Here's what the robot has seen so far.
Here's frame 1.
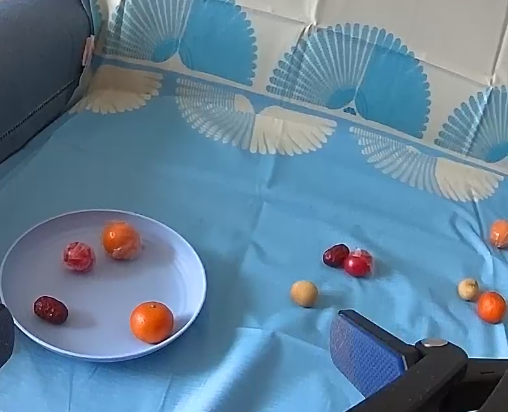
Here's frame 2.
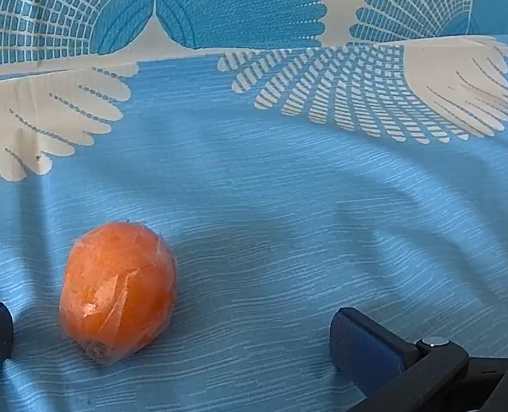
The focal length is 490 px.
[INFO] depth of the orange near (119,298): 12.6 cm.
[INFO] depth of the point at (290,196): 20.8 cm.
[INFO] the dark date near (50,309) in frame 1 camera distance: 40.6 cm.
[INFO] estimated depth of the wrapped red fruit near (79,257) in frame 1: 45.8 cm.
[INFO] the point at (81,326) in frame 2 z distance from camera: 12.6 cm.
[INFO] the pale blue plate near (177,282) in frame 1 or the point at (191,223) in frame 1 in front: The pale blue plate near (177,282) in frame 1.
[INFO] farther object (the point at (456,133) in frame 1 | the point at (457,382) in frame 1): The point at (456,133) in frame 1.
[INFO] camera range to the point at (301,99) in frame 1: 81.1 cm.
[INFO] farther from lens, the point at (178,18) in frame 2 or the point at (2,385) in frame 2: The point at (178,18) in frame 2.
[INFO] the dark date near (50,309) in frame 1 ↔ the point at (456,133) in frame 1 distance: 69.8 cm.
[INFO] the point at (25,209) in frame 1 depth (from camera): 51.9 cm.
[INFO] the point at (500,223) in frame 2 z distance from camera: 21.0 cm.
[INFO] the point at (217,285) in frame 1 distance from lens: 50.5 cm.
